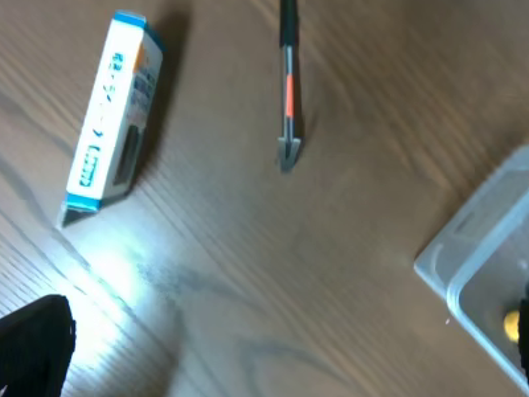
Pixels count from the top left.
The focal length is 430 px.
To bring the tool in line with the container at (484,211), nudge it right.
Compared with the fingertips, the small blue-and-white box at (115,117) sits off to the side by 12.7 cm left.
Along the tool axis, the container sits beyond the tool tip by 22.7 cm.
